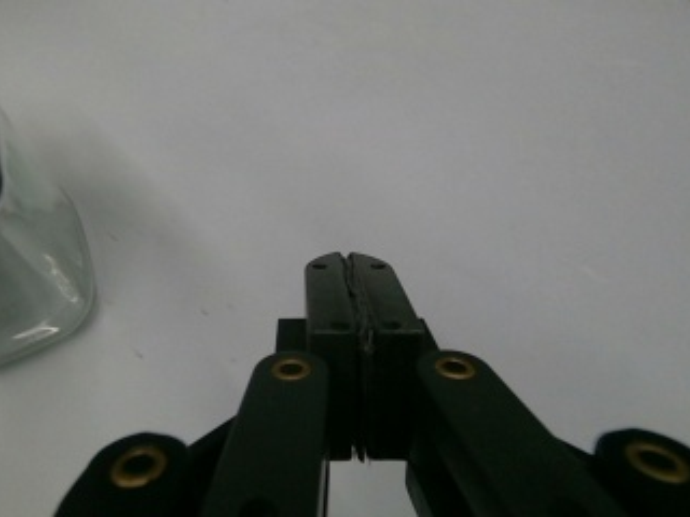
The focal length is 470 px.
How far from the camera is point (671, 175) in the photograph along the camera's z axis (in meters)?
0.215

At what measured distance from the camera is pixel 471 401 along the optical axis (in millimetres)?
65

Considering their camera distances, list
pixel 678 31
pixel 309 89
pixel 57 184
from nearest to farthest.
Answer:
pixel 57 184 < pixel 309 89 < pixel 678 31

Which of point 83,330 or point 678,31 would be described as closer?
point 83,330

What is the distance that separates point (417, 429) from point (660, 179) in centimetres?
19.7

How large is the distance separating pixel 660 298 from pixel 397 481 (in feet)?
0.396

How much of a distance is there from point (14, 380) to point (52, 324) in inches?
0.90

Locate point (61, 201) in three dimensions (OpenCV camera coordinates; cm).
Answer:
(-12.4, -2.5, 19.4)

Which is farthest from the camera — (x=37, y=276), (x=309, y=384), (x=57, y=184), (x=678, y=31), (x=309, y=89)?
(x=678, y=31)

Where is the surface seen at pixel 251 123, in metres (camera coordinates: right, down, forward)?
(-0.045, -0.064, 0.221)

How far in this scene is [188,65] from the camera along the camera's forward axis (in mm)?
240

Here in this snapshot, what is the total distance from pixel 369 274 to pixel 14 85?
0.240 meters

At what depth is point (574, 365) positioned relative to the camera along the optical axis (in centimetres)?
16.9

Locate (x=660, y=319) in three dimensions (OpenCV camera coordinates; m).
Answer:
(0.114, 0.022, 0.180)

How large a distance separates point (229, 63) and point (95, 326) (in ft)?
0.497

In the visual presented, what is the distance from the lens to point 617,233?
19.8 centimetres

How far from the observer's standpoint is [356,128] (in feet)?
0.730

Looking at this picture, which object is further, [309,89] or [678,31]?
[678,31]

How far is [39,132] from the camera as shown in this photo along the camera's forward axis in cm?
21.3

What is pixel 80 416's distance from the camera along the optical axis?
0.151 meters

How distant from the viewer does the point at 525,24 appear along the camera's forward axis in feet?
0.877

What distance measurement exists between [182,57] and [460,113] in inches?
5.80

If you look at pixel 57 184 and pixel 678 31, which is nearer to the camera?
pixel 57 184
